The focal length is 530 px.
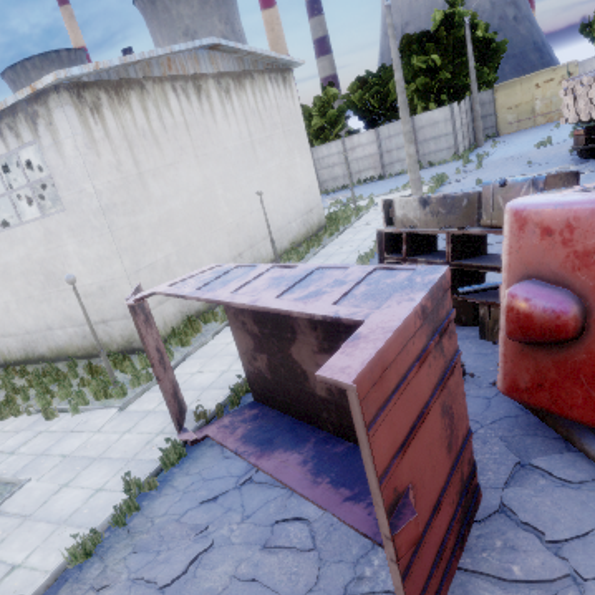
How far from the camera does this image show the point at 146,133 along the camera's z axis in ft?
59.1

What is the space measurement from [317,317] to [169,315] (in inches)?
509

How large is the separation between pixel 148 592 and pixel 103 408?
7.37 metres

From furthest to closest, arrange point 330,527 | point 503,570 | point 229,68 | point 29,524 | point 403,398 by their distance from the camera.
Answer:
point 229,68
point 29,524
point 330,527
point 503,570
point 403,398

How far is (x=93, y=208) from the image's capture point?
15736 mm

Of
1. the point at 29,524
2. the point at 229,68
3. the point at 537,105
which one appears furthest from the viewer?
the point at 537,105

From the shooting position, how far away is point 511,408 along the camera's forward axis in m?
8.78

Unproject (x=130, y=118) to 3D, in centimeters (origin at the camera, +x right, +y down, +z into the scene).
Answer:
(-537, -551, 1741)

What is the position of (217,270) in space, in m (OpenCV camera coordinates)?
(-1.45, -0.42, 9.49)

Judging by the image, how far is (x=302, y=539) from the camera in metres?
6.74

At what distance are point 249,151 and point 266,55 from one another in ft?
14.8

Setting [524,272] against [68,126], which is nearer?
[524,272]

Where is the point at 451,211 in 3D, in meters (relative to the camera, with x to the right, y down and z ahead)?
(3.12, -1.68, 11.97)

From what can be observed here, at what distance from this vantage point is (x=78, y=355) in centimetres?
1835

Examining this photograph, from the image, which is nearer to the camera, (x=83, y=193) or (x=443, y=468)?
(x=443, y=468)

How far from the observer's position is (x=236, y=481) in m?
8.50

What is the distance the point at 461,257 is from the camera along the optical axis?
39.2ft

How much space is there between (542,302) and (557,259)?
1.78 ft

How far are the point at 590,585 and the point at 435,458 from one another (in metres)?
1.98

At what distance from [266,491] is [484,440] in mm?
3371

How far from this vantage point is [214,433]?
10.1m

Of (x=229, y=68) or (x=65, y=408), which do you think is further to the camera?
(x=229, y=68)

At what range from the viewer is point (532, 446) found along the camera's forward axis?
7700 millimetres
